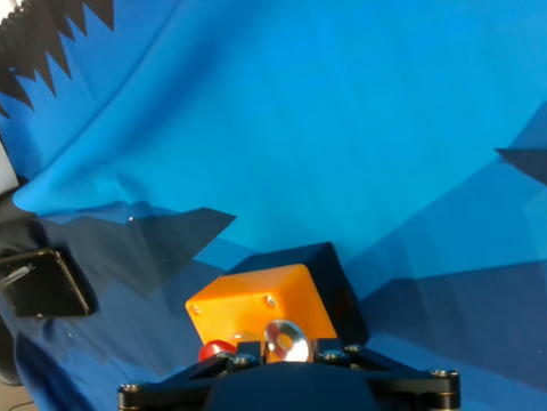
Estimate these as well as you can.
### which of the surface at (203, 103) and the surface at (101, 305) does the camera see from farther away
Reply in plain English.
Out of the surface at (203, 103) and the surface at (101, 305), the one further from the camera is the surface at (101, 305).

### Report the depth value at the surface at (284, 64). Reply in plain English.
The surface at (284, 64) sits 11.5 inches from the camera.

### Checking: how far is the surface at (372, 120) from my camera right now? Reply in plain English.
From the lens, the surface at (372, 120) is about 10.8 inches away.

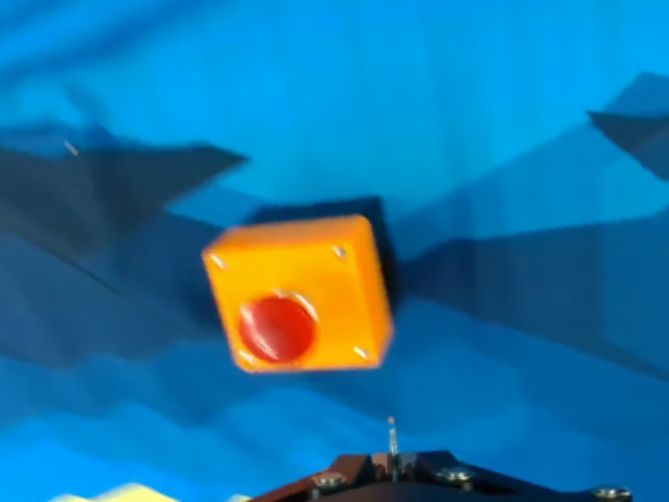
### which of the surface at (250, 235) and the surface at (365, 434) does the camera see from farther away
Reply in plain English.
Out of the surface at (250, 235) and the surface at (365, 434), the one further from the camera is the surface at (365, 434).

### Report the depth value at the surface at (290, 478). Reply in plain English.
The surface at (290, 478) sits 20.5 inches from the camera.

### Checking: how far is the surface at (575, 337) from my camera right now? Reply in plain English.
From the lens, the surface at (575, 337) is about 16.2 inches away.

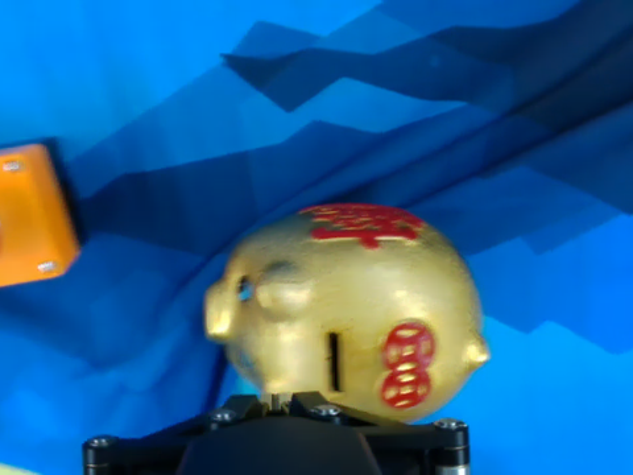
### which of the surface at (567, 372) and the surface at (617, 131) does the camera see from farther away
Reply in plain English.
Out of the surface at (567, 372) and the surface at (617, 131), the one further from the camera is the surface at (567, 372).

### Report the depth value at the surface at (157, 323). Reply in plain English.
The surface at (157, 323) sits 16.5 inches from the camera.

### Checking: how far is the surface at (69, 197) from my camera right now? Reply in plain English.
From the lens, the surface at (69, 197) is about 15.1 inches away.

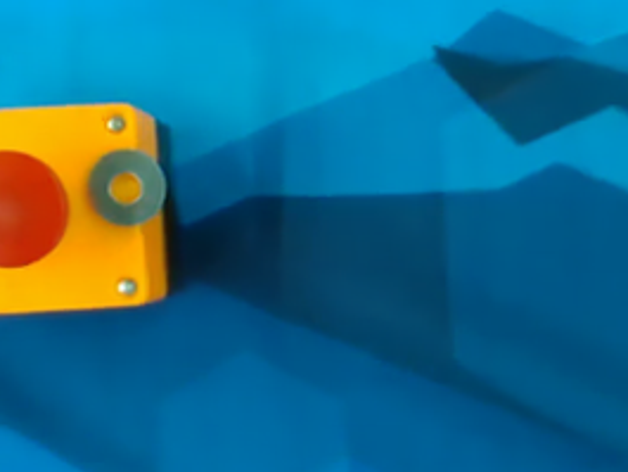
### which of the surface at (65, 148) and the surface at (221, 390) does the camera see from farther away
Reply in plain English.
Out of the surface at (65, 148) and the surface at (221, 390), the one further from the camera is the surface at (221, 390).

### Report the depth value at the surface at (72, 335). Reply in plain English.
The surface at (72, 335) sits 18.0 inches from the camera.

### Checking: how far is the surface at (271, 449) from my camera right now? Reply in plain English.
From the lens, the surface at (271, 449) is about 17.8 inches away.

